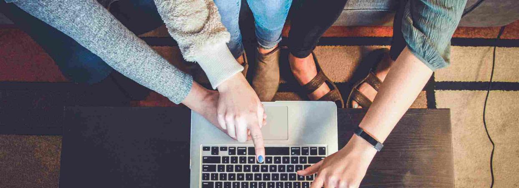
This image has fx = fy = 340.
Query: How wide should I open the fingers to get around the brown leather sandal @ (x=367, y=79)?
Result: Close to 8.5 cm.
Query: How wide should I open the fingers to get around the cream fleece cuff?
Result: Close to 7.4 cm.
Query: In this image, which is closer: the cream fleece cuff or the brown ankle boot @ (x=267, y=74)?
Result: The cream fleece cuff, it seems.
